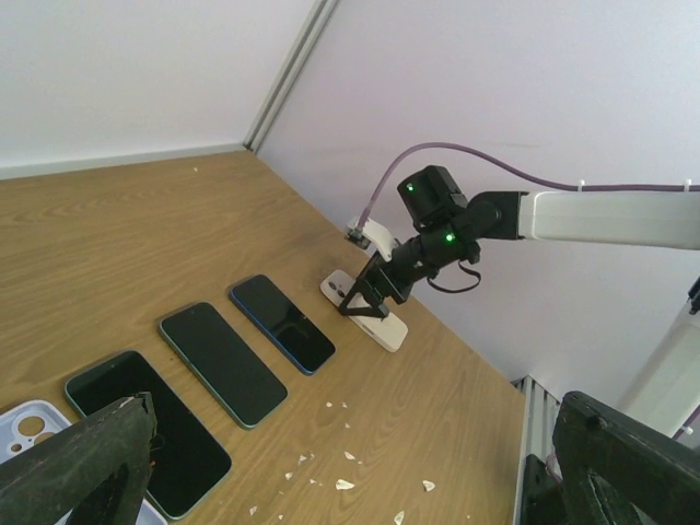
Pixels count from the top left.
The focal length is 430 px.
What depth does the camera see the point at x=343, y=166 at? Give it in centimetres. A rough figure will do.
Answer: 84 centimetres
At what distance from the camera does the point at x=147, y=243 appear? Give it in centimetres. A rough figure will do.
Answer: 52 centimetres
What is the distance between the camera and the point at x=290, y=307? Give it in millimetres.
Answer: 570 millimetres
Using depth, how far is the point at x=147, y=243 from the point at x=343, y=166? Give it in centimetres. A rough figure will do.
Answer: 44 centimetres
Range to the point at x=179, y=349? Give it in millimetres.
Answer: 430 millimetres
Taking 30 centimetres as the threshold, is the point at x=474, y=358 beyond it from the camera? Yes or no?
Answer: yes
